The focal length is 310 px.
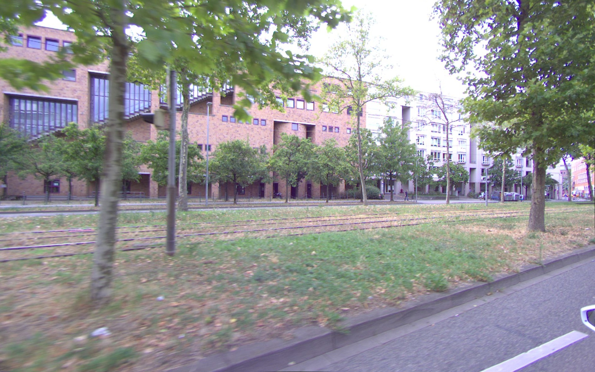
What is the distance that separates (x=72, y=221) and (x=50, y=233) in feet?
10.2

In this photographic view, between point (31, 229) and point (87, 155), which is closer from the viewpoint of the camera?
point (31, 229)

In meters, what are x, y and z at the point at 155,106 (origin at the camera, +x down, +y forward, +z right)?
(-1.44, 5.60, -2.65)

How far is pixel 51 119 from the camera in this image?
41214 mm

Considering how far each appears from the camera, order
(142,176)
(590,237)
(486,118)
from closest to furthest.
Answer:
(590,237), (486,118), (142,176)

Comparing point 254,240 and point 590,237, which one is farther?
point 590,237

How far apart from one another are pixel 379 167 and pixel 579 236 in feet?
108

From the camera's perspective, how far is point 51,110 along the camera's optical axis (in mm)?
41281

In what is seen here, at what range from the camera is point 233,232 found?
8866 millimetres

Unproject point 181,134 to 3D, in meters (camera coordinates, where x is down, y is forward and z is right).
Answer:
(-2.65, 15.54, -6.01)

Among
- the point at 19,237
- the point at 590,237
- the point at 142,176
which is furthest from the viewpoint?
the point at 142,176

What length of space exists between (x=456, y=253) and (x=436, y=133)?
6311 centimetres

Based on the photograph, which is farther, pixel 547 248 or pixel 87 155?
pixel 87 155

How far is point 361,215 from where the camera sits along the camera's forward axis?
14.6 metres

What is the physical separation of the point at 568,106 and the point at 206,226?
11725 millimetres

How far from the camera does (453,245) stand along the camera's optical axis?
6.47 metres

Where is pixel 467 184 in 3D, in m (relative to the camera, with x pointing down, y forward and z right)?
(-0.81, 68.89, 37.85)

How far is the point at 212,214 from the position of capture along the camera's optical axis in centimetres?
1363

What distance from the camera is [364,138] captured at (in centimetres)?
3693

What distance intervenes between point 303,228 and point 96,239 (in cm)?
577

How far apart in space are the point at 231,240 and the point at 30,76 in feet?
15.5

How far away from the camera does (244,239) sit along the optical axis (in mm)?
7267

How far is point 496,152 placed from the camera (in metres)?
9.97
